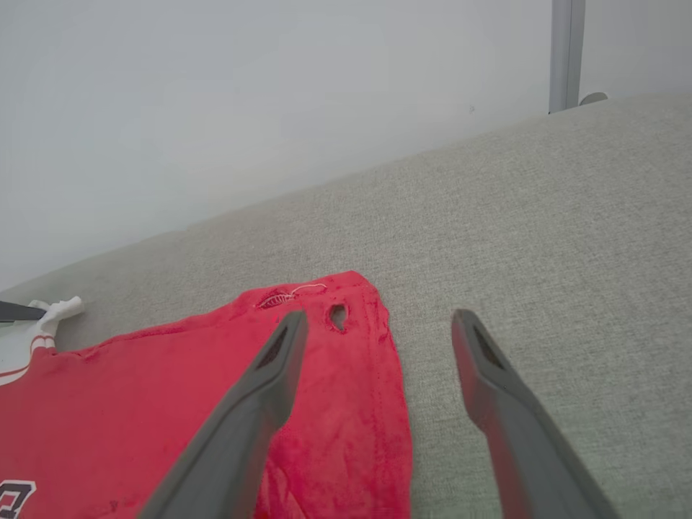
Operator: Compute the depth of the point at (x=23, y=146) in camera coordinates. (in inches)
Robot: 19.8in
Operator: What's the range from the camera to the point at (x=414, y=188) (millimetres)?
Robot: 301mm
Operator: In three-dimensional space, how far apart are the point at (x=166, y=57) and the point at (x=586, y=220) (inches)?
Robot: 18.9in
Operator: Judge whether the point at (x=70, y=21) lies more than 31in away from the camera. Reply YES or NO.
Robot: NO
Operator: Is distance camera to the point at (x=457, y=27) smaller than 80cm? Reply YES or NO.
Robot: YES
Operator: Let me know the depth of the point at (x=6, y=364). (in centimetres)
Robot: 31.4cm
